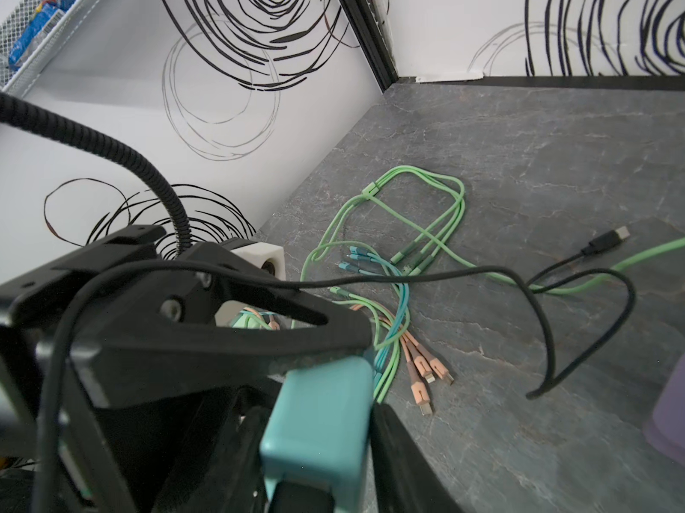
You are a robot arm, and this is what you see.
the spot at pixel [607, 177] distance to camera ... 26cm.
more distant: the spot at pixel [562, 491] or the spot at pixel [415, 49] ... The spot at pixel [415, 49].
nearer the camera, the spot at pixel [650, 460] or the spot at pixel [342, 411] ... The spot at pixel [342, 411].
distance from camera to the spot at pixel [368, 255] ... 34cm.
